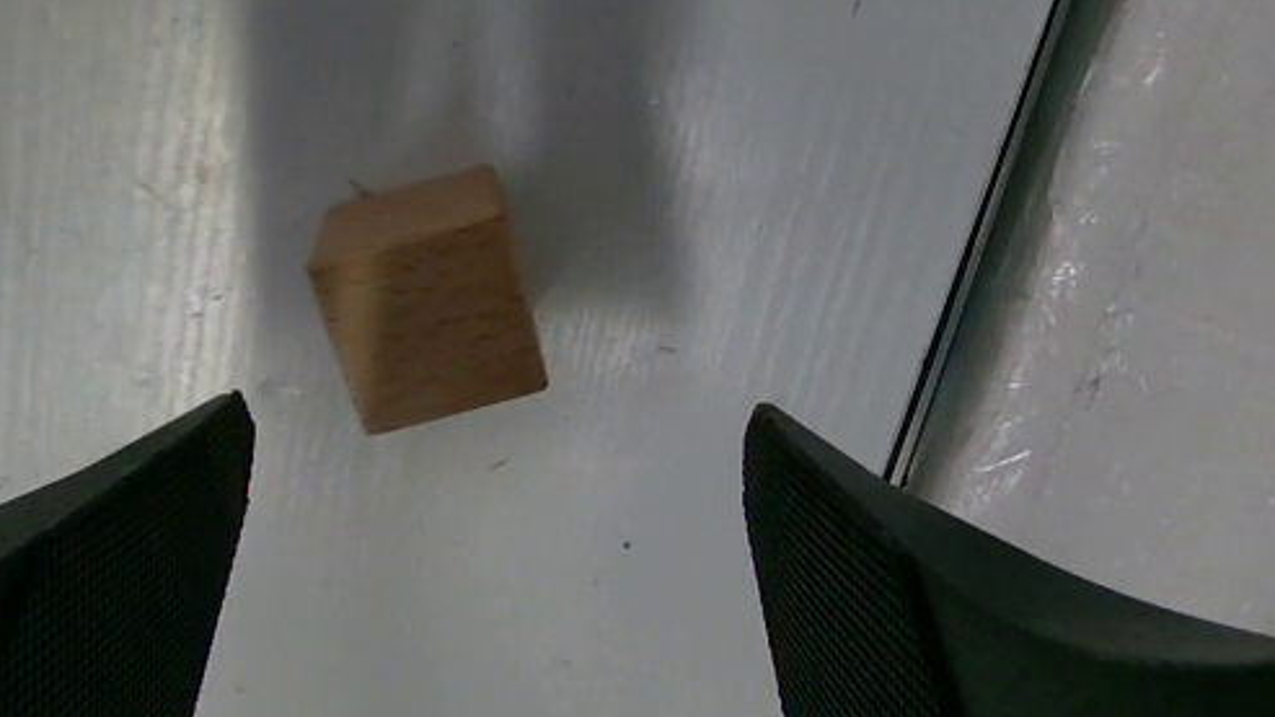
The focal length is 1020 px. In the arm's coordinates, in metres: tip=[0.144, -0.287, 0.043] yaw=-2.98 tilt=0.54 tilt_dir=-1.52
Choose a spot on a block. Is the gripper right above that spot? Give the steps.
Block: pixel (417, 280)
Spot straight below the gripper: (490, 392)
Gap right in the picture ≈ -0.011 m
Gap up in the picture ≈ 0.019 m
Picture right, in the arm's axes = (cos(yaw), sin(yaw)) = (cos(-2.98), sin(-2.98)) = (-0.987, -0.161)
Picture up, in the arm's axes = (-sin(yaw), cos(yaw)) = (0.161, -0.987)
Move = gap right · picture right + gap up · picture up = -0.011 · (-0.987, -0.161) + 0.019 · (0.161, -0.987) = (0.014, -0.017) m
New position = tip + move = (0.144, -0.287) + (0.014, -0.017) = (0.158, -0.304) m
Length of the move = √(0.014² + (-0.017)²) = 0.022 m
Lined up (within 0.02 m)? 0.022 ≥ 0.02, so no
